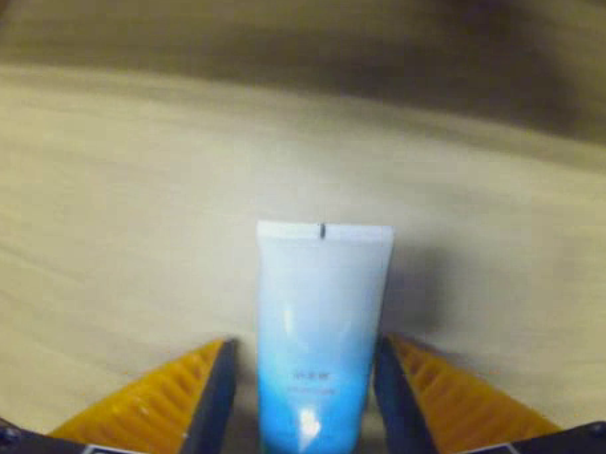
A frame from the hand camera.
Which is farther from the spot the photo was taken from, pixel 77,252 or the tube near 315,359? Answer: Pixel 77,252.
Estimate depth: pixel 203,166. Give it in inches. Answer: 6.5 inches.
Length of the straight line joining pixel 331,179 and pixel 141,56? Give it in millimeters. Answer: 111 millimeters.
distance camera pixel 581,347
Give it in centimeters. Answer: 14.5 centimeters.
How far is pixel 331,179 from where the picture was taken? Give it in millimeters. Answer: 162 millimeters.
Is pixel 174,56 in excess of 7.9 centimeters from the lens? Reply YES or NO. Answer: YES.
